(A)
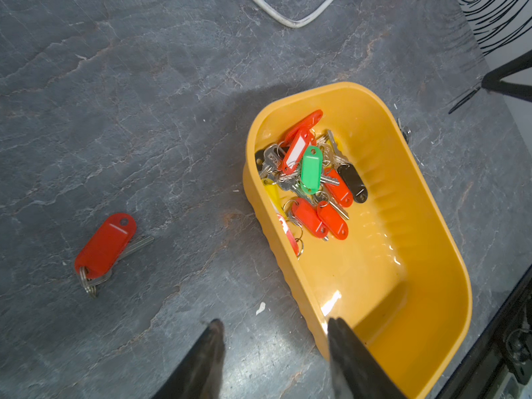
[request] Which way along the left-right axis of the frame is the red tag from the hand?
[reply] left
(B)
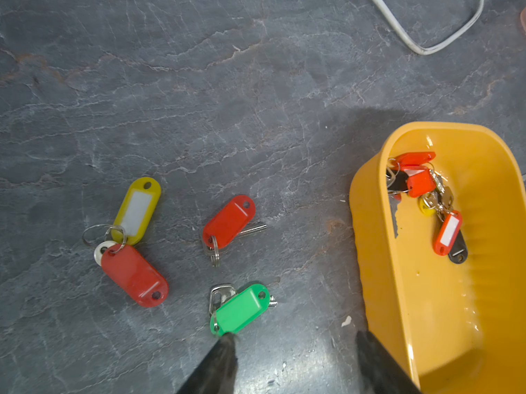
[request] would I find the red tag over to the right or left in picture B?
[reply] right
